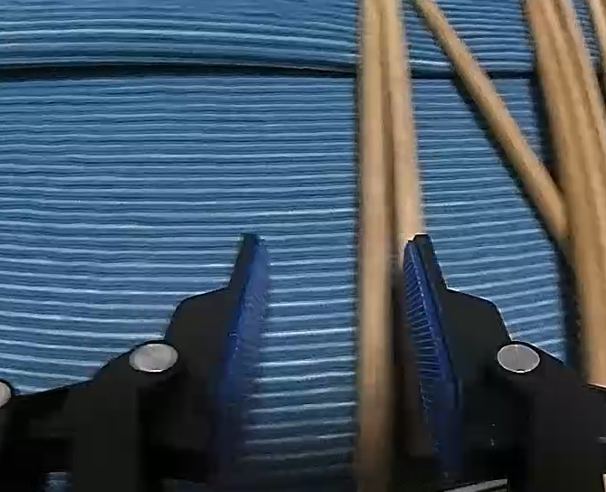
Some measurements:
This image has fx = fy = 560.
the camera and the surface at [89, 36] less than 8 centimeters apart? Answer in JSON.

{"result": false}

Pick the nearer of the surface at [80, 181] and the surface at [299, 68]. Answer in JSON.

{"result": "surface at [80, 181]"}

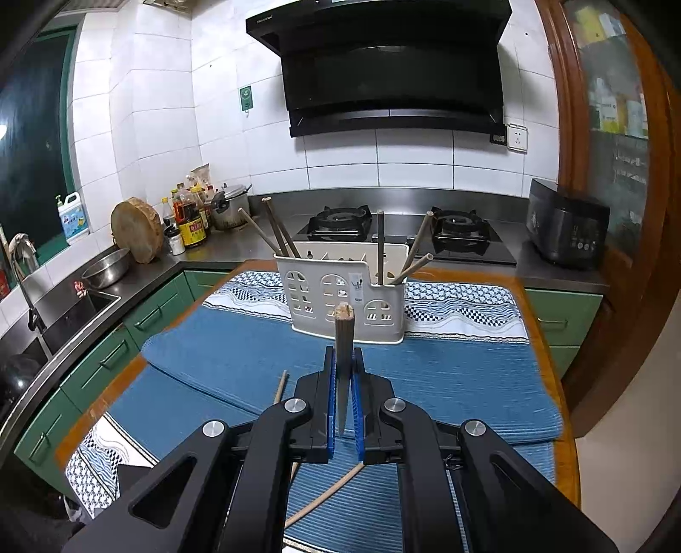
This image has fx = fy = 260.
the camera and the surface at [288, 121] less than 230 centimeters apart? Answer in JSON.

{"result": true}

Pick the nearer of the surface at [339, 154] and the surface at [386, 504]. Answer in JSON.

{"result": "surface at [386, 504]"}

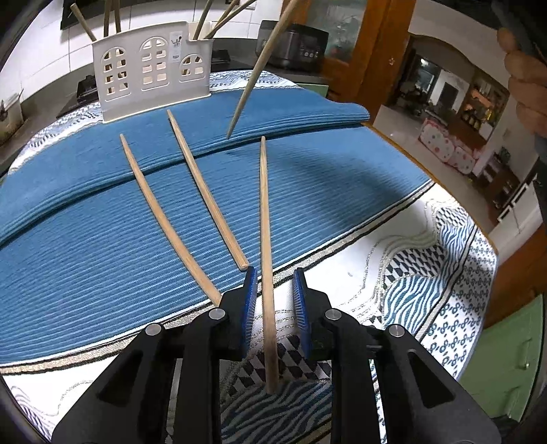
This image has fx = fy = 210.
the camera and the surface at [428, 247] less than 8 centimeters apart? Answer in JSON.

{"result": false}

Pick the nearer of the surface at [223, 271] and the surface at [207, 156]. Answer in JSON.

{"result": "surface at [223, 271]"}

